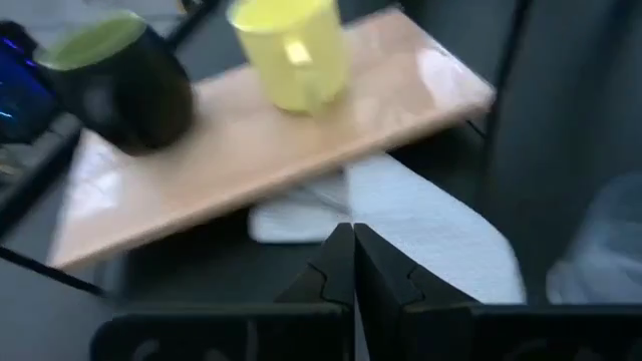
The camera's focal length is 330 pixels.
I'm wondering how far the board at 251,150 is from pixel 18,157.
2470 mm

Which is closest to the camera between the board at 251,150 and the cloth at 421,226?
the cloth

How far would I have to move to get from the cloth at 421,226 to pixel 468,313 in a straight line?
212 mm

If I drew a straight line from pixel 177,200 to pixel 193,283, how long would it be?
73 mm

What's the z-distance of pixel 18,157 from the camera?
1978 mm

